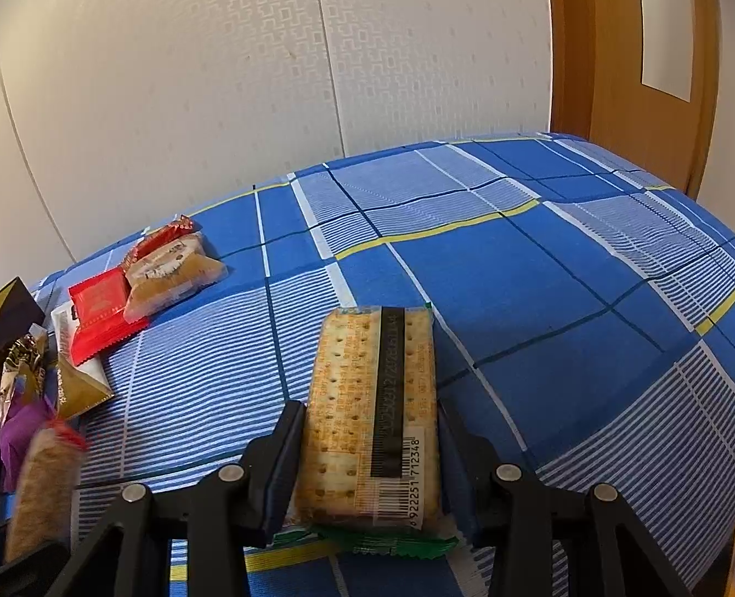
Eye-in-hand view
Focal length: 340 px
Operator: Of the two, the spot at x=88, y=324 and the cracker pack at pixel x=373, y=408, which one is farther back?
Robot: the spot at x=88, y=324
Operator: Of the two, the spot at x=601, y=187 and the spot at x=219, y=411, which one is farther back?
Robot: the spot at x=601, y=187
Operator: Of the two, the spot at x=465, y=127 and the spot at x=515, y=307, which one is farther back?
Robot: the spot at x=465, y=127
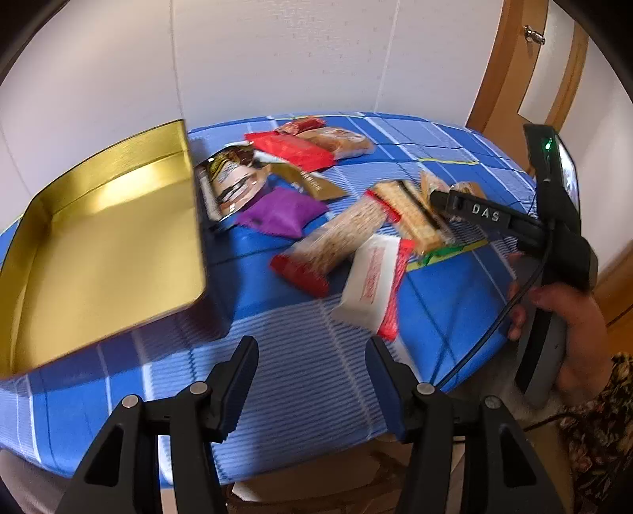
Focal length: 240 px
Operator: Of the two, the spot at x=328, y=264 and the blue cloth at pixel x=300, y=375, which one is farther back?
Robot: the spot at x=328, y=264
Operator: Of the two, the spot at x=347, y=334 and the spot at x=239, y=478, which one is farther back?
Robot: the spot at x=347, y=334
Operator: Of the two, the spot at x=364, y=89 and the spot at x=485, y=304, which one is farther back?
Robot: the spot at x=364, y=89
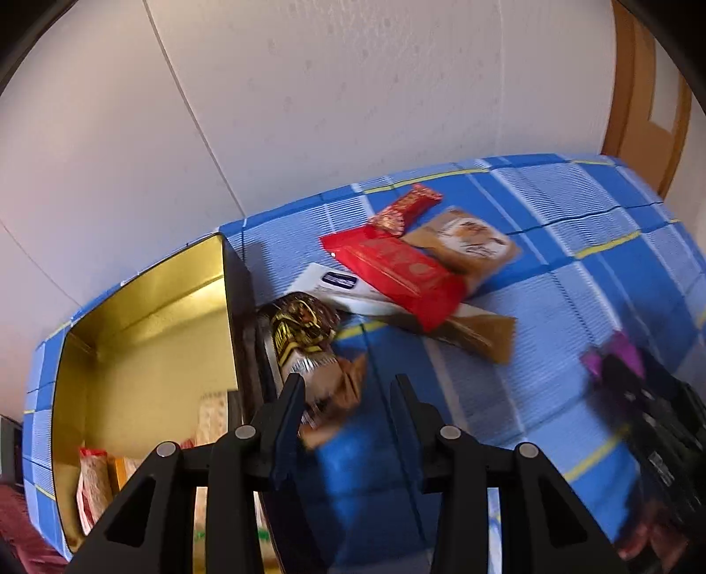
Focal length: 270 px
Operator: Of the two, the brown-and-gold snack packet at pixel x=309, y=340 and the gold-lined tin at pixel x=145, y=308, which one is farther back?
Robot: the gold-lined tin
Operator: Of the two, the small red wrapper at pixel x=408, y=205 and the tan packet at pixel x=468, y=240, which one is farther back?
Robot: the small red wrapper
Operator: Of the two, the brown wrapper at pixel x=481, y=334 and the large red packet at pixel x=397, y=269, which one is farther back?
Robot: the large red packet
